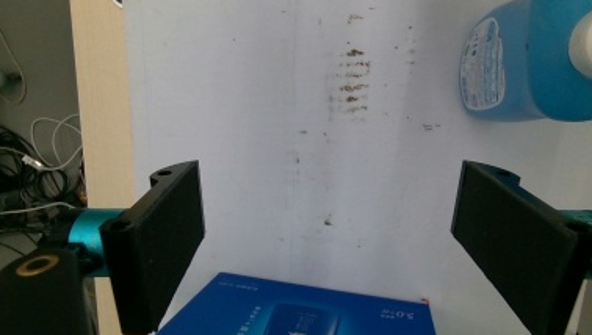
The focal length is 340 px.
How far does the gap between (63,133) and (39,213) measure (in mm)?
337

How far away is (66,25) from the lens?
1199mm

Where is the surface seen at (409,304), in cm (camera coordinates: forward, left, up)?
(36.1, -12.2, -14.8)

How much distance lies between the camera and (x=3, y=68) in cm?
128.0

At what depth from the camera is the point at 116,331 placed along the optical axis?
48.3 cm

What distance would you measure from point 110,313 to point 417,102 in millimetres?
496

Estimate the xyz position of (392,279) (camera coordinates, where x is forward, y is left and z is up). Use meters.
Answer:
(0.369, -0.106, -0.123)

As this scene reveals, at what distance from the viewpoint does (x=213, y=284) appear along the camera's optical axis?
39.0 centimetres

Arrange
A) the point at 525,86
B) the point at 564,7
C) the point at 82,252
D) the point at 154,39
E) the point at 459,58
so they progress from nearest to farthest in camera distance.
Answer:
the point at 82,252 < the point at 564,7 < the point at 525,86 < the point at 459,58 < the point at 154,39

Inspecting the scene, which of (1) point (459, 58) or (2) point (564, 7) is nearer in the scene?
(2) point (564, 7)

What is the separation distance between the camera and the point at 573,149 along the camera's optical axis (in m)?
0.310

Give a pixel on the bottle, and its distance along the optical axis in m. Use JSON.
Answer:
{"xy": [539, 57], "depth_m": 0.165}

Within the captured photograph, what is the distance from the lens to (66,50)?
1.214m

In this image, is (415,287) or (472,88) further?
(415,287)

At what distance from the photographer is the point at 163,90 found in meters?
0.396

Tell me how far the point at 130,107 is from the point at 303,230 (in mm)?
253

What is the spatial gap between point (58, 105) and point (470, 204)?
149.9cm

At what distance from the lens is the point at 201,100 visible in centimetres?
38.7
